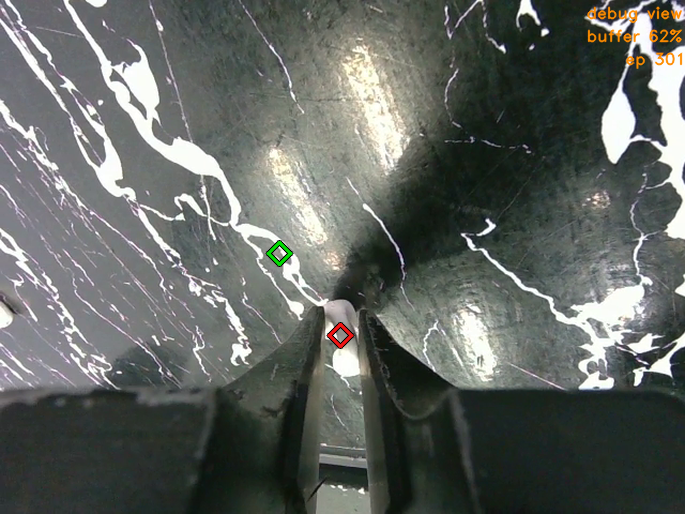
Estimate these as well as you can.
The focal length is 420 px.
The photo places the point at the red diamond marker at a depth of 16.0 cm.
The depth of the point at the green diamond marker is 16.0 cm.
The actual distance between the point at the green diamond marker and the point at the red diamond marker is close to 3.9 cm.
